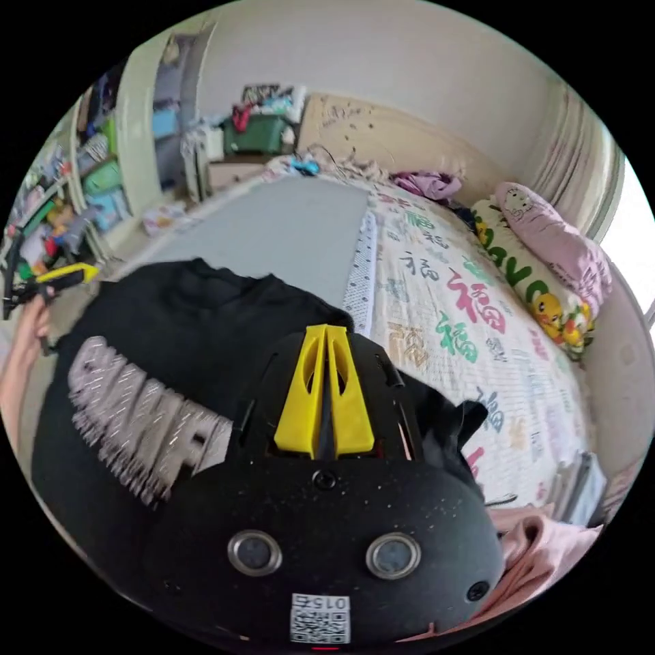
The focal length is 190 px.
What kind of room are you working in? A cluttered bedroom.
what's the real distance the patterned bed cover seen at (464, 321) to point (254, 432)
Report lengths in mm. 495 mm
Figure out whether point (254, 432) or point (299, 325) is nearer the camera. Point (254, 432)
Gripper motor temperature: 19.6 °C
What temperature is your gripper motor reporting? 19.6 °C
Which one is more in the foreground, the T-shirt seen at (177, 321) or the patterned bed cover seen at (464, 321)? The T-shirt
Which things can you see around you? I can see a black shirt with silvery lettering, a bed with a patterned cover, pillows, a pink cloth, a green container, curtains and cluttered shelves.
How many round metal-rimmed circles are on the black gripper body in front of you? There are two metal-rimmed circles.
